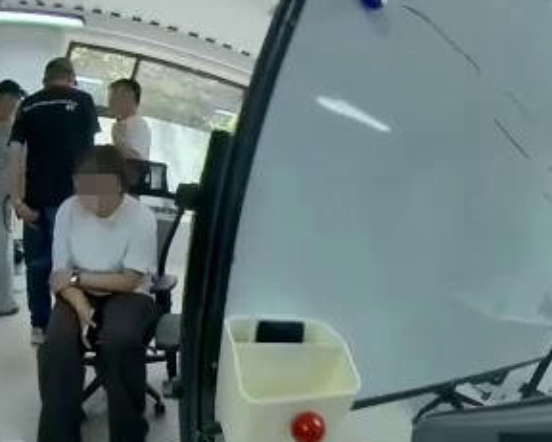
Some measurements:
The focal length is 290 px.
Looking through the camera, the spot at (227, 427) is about 24.8cm away.
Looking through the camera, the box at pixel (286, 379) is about 27.5cm away.
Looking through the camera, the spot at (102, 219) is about 114.6cm away.
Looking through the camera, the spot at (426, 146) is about 33.0cm away.
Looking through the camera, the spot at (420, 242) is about 35.8cm away.
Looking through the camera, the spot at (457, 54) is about 31.7cm away.
